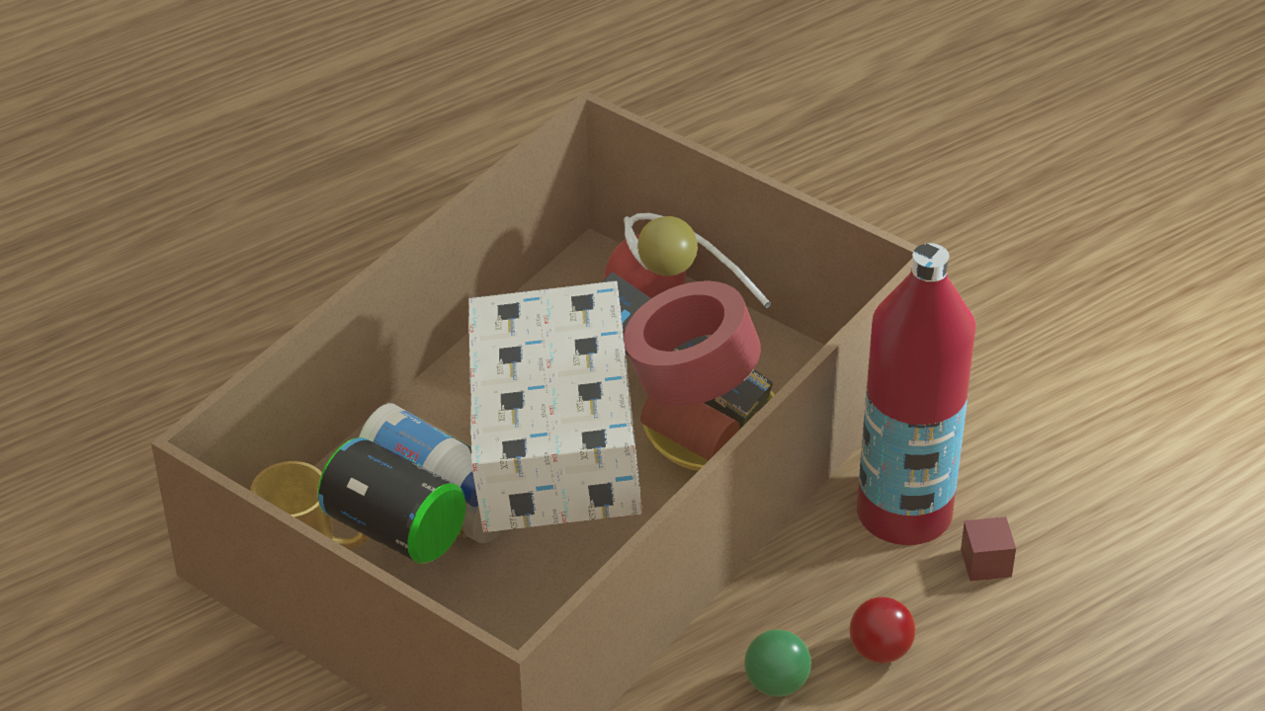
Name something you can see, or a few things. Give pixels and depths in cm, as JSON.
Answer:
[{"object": "cylinder", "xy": [690, 426], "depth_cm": 231.0}]

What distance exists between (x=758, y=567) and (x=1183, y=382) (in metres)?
0.477

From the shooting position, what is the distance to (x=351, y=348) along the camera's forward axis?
7.644ft

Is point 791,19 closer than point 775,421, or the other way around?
point 775,421

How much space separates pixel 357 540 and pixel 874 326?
496 mm

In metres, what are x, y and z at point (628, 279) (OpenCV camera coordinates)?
(-0.004, -0.073, 2.455)

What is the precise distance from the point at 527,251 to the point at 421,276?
173 millimetres

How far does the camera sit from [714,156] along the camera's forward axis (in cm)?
242.4

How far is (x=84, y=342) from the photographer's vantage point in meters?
2.490

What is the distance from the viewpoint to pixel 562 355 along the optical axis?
7.250 ft

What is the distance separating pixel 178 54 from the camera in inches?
111.08

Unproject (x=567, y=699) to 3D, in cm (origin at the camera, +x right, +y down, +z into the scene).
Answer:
(-5.3, 28.2, 208.3)

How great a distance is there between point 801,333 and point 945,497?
11.45 inches

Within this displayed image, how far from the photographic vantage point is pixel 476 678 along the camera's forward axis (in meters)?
2.037

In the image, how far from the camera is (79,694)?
2.175m

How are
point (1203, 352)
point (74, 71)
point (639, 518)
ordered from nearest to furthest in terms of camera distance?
point (639, 518) < point (1203, 352) < point (74, 71)

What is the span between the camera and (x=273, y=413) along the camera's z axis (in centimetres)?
227.0

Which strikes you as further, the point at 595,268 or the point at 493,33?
the point at 493,33
